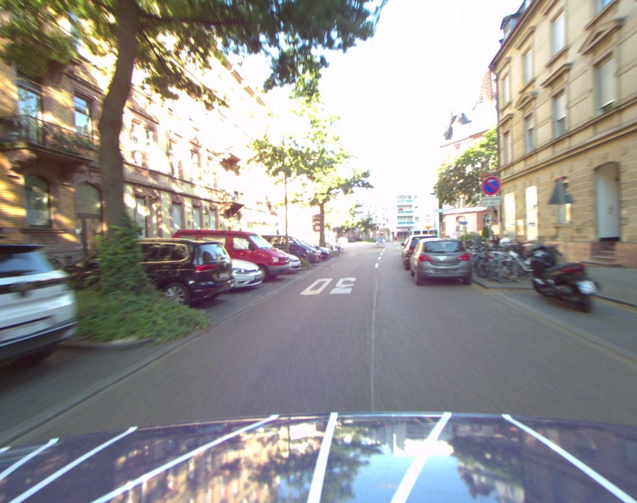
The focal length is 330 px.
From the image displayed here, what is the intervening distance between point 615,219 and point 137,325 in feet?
52.1

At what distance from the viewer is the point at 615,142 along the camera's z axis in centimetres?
1085

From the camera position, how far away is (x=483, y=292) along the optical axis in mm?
9502

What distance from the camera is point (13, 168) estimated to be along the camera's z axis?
11.2m

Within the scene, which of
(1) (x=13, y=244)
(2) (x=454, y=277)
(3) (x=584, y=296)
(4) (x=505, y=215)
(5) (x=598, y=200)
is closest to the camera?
(3) (x=584, y=296)

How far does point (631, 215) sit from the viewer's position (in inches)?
412

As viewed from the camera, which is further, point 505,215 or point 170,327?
point 505,215

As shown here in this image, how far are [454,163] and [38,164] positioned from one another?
38.1 m

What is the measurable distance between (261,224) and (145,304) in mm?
29402

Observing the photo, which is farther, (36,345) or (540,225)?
(540,225)

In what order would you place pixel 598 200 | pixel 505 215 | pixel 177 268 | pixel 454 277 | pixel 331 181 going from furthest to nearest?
pixel 331 181
pixel 505 215
pixel 598 200
pixel 454 277
pixel 177 268

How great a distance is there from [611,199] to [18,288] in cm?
1684

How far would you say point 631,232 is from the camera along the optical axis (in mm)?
10484

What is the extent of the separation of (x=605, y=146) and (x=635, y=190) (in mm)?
2120

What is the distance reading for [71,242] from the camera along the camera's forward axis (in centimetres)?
1340

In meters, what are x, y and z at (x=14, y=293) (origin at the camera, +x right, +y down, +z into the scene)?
(-3.24, 0.45, 3.77)

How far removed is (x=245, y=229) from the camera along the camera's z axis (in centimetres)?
3054

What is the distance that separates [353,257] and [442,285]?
1829cm

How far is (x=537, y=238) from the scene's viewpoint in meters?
16.6

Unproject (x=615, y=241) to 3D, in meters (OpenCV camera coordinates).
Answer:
(11.39, -0.37, 12.24)

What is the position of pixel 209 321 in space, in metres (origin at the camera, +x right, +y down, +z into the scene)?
(-2.30, 1.48, 7.30)

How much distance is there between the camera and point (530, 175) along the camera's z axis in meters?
17.1

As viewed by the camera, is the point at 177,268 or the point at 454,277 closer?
the point at 177,268
